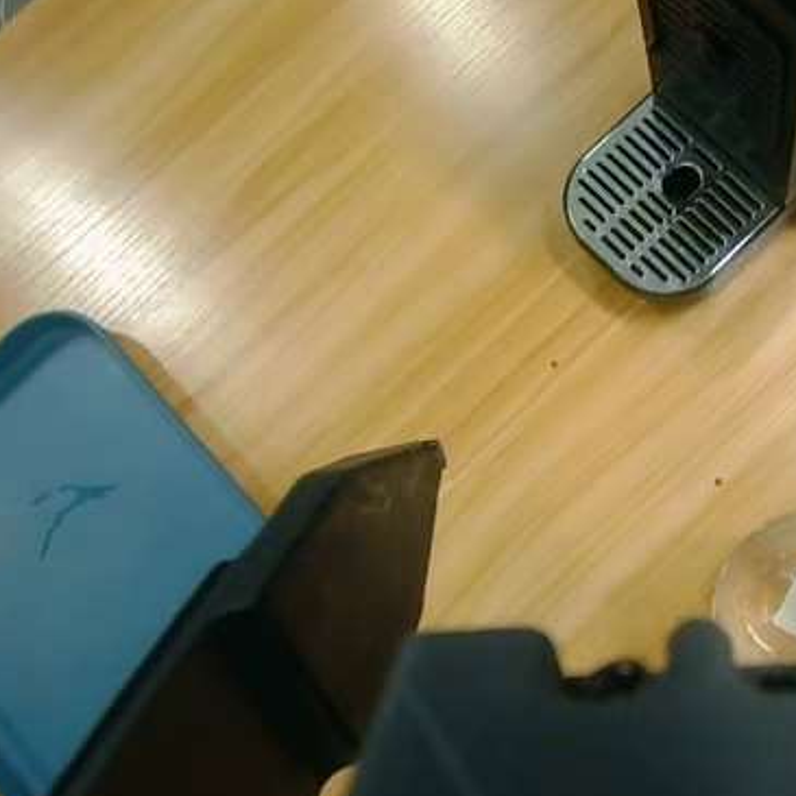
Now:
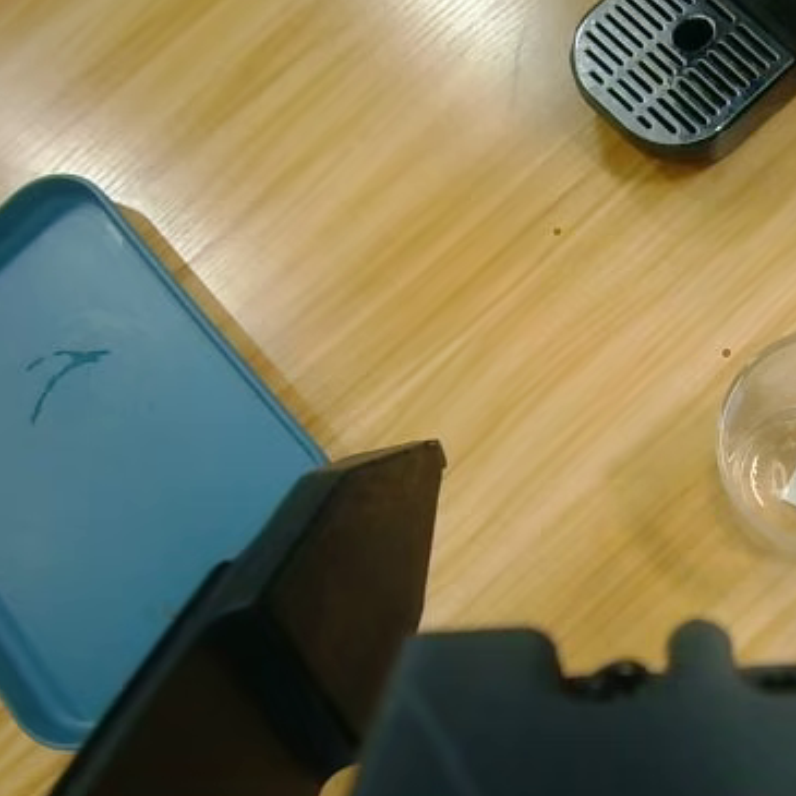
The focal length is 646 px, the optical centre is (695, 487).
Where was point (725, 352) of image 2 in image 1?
[717, 481]
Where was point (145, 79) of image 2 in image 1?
[139, 206]
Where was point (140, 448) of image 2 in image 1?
[148, 583]
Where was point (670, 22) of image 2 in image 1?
[659, 171]
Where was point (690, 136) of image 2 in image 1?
[680, 284]
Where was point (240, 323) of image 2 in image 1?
[245, 457]
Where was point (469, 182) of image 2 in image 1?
[468, 315]
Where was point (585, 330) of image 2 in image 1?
[582, 461]
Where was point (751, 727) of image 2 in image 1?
on the gripper
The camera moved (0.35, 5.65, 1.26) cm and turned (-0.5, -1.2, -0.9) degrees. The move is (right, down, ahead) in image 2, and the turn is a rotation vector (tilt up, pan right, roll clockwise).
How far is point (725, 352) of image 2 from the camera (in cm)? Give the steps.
Match in image 1: (717, 481)
Lens distortion: small
Without the rotation = (717, 481) rotated by (0.5, 1.2, 0.9) degrees = (731, 476)
Disparity in y = 476 - 352 = 124 px
Pixels from centre = 476 - 487 = -11 px
Depth = (focal length * move down - pixels from centre * move ahead) / disparity = (646 * 5.65 - (-11) * 1.26) / 124 = (3649.9 - (-13.86)) / 124 = 3663.76 / 124 = 29.5 cm
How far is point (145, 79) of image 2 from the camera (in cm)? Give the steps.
Match in image 1: (139, 206)
Lens distortion: too large to triangulate
Estimated depth ~ 32.2 cm
